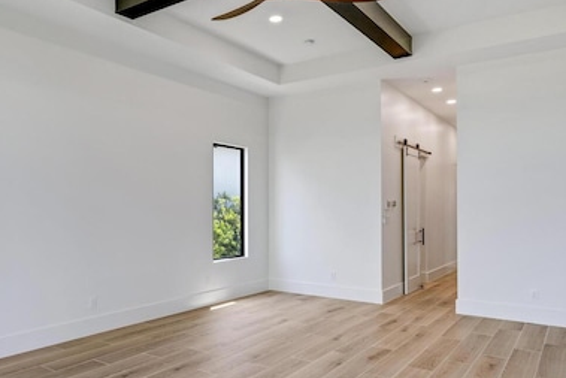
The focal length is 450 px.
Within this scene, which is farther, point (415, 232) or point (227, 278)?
point (415, 232)

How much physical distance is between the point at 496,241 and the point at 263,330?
2951 mm

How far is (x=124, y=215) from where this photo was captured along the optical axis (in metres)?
4.80

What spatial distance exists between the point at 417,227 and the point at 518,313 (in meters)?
2.35

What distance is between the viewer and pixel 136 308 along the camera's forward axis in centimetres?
486

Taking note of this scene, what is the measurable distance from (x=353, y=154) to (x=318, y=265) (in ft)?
5.47

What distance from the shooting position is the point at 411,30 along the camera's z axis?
5.39m

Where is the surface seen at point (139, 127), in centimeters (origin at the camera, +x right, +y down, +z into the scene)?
(-162, -68, 502)

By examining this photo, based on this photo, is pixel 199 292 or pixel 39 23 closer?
pixel 39 23

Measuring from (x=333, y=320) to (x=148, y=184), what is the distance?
2639mm

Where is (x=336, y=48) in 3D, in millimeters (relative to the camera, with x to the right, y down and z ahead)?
(645, -1727, 5797)

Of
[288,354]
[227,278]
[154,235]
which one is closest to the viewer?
[288,354]

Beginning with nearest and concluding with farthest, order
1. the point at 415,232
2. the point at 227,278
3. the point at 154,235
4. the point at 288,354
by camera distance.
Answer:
the point at 288,354 < the point at 154,235 < the point at 227,278 < the point at 415,232

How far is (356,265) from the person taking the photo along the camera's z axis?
635cm

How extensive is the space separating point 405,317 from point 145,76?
4.12m

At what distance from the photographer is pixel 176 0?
12.8 ft

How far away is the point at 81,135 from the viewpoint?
4.39 m

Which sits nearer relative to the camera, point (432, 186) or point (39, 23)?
point (39, 23)

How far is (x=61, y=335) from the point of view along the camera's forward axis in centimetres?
409

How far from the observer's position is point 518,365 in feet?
12.6

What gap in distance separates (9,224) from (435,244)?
704 centimetres

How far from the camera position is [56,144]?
4.15m

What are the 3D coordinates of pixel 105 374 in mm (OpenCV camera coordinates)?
(-1388, 1446, 3352)
